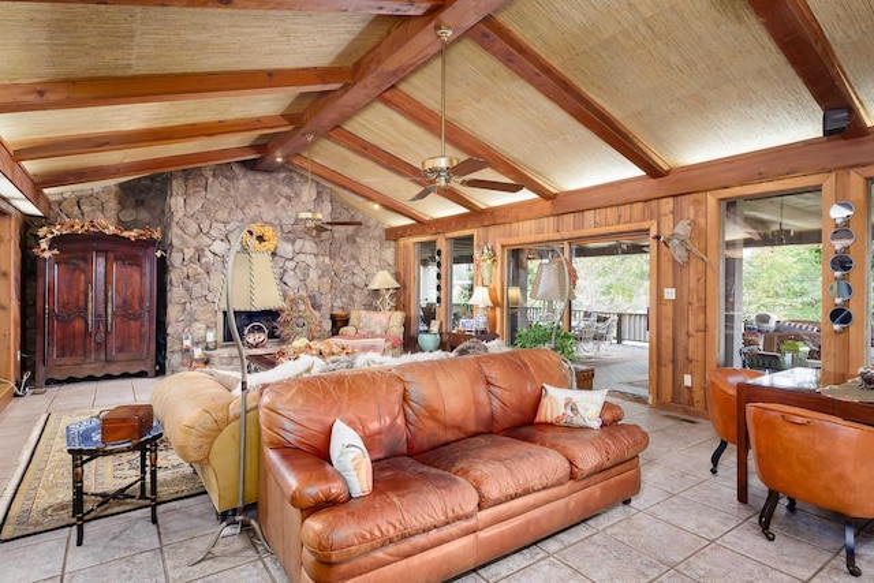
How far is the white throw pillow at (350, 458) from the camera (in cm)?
203.5
